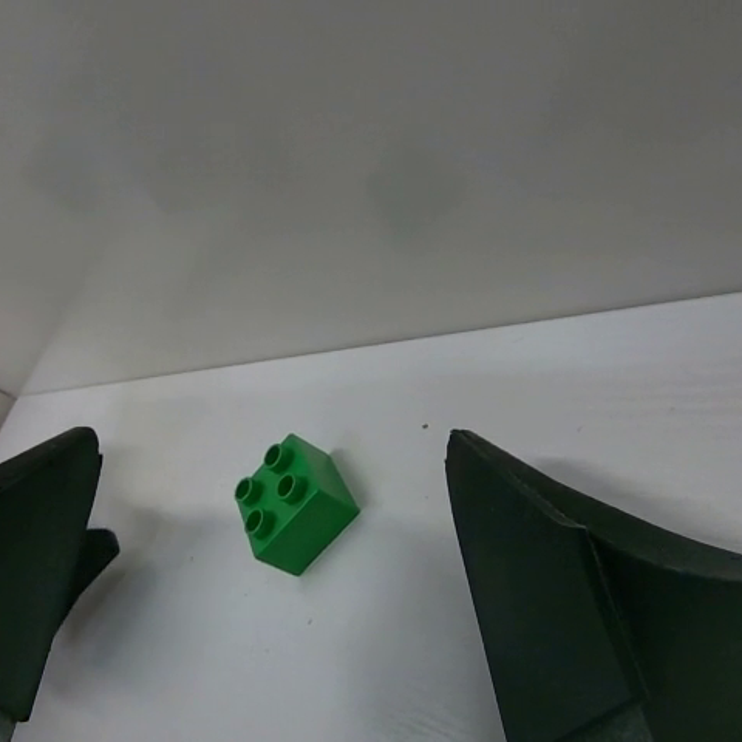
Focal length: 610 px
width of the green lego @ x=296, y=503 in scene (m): 0.038
